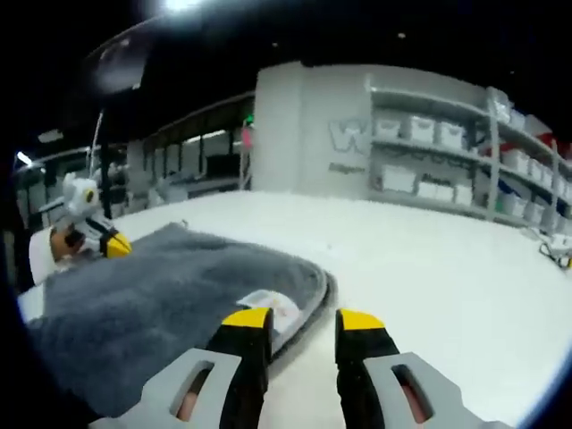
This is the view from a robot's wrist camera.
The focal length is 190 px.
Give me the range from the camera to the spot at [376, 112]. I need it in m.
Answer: 1.981 m
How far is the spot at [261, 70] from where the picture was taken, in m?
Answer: 2.328 m
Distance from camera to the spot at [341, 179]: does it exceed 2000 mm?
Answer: yes
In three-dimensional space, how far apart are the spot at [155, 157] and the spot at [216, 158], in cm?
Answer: 296.9 cm
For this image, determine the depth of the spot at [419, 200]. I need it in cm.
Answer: 176.1 cm
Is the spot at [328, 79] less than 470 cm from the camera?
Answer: yes
